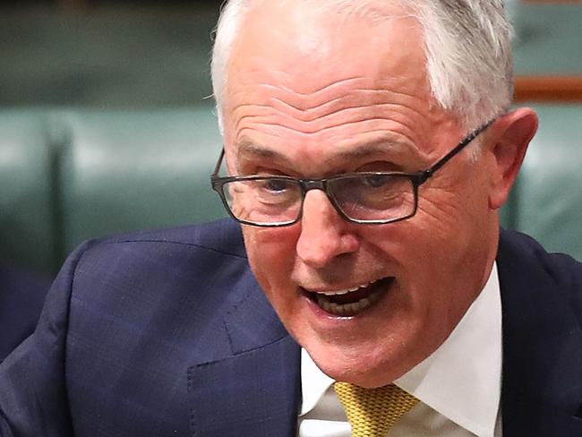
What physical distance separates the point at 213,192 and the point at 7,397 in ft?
3.62

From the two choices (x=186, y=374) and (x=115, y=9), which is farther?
(x=115, y=9)

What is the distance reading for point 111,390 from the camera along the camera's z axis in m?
2.94

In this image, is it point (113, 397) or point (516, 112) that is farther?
point (113, 397)

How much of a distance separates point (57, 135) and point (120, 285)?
3.88 ft

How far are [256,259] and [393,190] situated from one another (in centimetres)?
23

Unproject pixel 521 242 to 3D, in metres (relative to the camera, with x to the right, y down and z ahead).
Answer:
(0.31, 0.03, 3.03)

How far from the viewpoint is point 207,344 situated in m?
2.88

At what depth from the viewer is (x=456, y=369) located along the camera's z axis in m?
2.72

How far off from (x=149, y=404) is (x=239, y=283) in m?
0.21

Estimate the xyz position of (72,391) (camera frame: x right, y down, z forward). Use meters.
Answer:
(-0.29, 0.23, 2.98)

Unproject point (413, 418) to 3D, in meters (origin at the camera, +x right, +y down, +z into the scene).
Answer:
(0.15, 0.24, 2.72)

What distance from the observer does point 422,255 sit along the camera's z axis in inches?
93.0

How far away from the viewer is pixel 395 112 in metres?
2.27

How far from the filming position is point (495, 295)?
9.22 ft

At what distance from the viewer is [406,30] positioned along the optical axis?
7.43 ft

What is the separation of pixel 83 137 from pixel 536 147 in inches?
32.9

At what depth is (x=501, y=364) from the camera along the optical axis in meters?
2.77

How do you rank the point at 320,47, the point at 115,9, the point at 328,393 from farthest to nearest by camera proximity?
the point at 115,9 → the point at 328,393 → the point at 320,47

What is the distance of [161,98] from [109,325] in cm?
503

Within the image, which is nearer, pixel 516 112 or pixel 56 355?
pixel 516 112

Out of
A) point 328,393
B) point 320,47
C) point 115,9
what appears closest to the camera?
point 320,47

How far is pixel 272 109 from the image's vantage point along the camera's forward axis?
7.61ft
